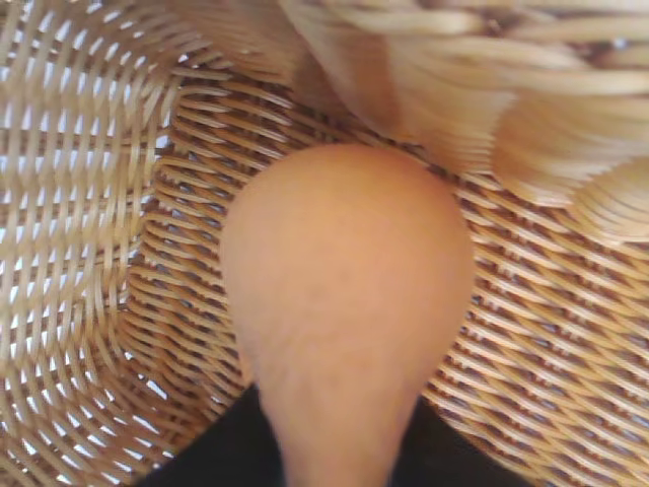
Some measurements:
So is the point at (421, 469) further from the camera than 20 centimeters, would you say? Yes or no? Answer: no
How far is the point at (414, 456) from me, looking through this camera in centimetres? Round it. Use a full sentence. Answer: From the lens, the point at (414, 456) is about 7 centimeters away.
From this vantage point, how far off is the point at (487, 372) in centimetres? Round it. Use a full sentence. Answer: The depth of the point at (487, 372) is 16 centimeters.
